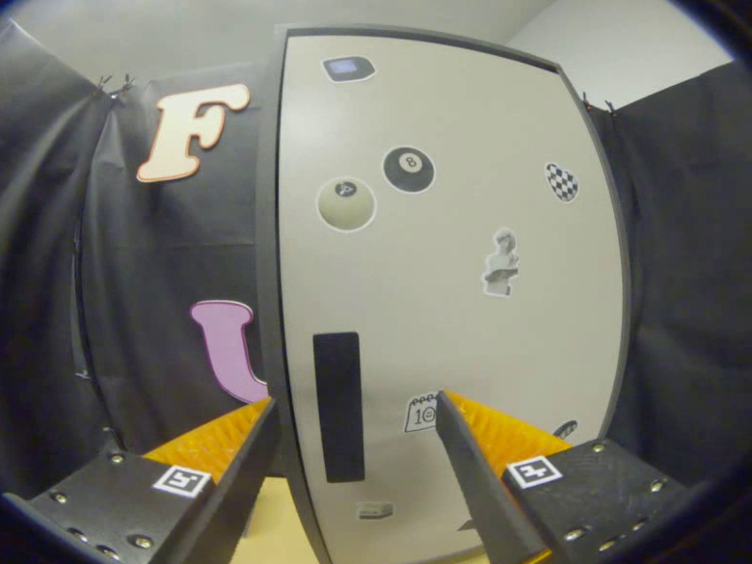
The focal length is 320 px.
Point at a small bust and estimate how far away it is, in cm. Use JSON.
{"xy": [501, 263], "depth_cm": 22.6}
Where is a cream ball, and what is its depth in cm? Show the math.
Pixel: (346, 202)
Edge pixels: (317, 204), (374, 204)
Apparent size = 374 − 317 = 57 px
Physical size ≈ 4.0 cm
Distance from the camera = focal length × physical size ÷ apparent size = 320 × 4.0 ÷ 57 = 22.5 cm
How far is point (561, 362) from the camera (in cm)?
23.0
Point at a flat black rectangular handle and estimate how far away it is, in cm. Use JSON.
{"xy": [338, 408], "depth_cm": 20.0}
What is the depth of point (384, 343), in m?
0.209
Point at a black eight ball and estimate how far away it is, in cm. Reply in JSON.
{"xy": [409, 170], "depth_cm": 22.4}
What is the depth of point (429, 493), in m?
0.205
